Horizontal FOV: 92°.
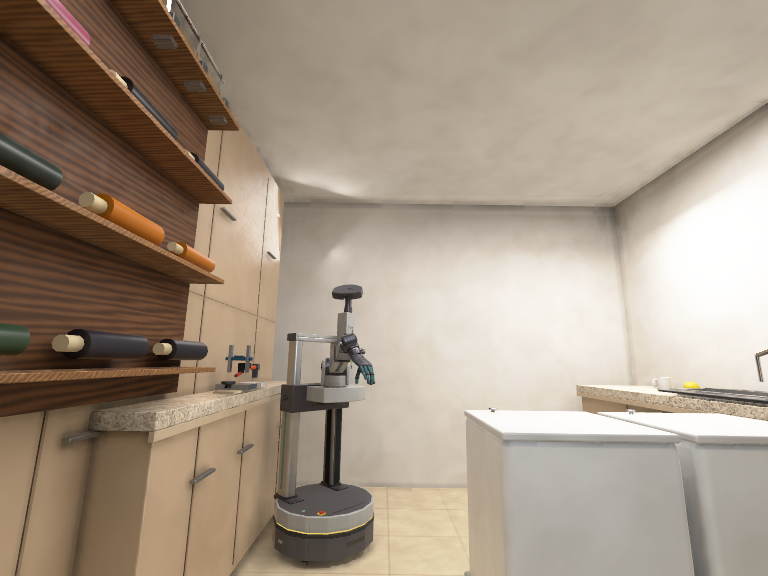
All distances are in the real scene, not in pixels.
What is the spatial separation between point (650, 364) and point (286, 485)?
3.152 metres

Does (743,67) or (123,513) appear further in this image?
(743,67)

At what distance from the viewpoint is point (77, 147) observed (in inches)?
43.44

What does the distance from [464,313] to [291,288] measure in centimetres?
171.4

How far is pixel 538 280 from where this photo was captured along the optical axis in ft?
12.154

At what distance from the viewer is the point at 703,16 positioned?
68.82 inches

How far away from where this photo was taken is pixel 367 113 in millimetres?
2466

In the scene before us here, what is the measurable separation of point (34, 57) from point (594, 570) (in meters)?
2.145

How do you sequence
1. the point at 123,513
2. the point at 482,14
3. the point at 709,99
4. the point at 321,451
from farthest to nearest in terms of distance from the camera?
the point at 321,451 > the point at 709,99 > the point at 482,14 > the point at 123,513

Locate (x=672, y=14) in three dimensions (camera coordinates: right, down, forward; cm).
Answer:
(134.3, -127.3, 174.0)

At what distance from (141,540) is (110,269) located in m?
0.878

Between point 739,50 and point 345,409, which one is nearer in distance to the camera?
point 739,50

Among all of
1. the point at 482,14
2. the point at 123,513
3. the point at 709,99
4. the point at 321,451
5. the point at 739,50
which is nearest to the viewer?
the point at 123,513

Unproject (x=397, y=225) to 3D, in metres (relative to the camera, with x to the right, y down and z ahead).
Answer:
(0.138, -0.638, 3.815)

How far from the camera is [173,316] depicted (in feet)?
5.311

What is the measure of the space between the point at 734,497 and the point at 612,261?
9.643 ft

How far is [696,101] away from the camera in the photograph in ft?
7.575

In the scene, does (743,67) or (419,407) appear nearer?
(743,67)

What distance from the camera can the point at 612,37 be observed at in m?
1.867

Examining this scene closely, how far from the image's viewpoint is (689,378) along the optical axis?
112.86 inches

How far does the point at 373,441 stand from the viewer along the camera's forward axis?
11.188 feet

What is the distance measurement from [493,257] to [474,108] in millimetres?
1674

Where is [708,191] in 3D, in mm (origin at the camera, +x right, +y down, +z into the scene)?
(2363, -703, 2722)
